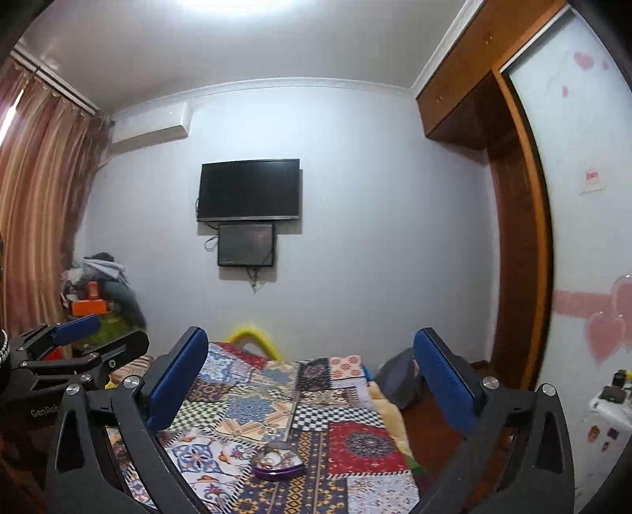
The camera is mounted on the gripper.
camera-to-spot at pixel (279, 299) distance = 1.65 m
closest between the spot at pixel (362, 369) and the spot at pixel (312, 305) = The spot at pixel (362, 369)
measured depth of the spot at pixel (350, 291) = 1.66 m
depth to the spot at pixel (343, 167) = 1.67 m
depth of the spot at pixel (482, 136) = 1.45 m
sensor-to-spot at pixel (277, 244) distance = 1.65 m
